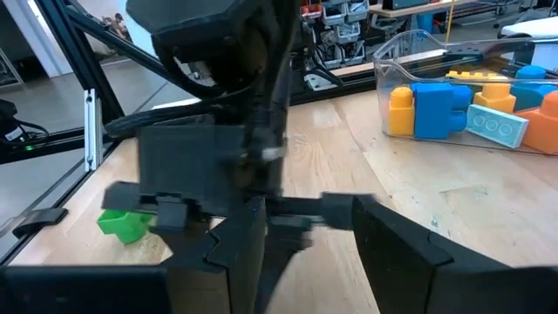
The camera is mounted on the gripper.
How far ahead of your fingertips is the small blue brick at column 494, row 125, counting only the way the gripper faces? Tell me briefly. About 216 mm.
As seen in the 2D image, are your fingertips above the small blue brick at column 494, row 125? No.
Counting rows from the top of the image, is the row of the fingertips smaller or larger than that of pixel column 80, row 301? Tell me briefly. The row number is smaller for the fingertips.
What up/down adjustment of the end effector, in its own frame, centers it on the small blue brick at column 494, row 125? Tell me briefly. Move 21 mm down.
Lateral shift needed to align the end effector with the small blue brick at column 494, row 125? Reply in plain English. 234 mm to the right to line up with the small blue brick at column 494, row 125.
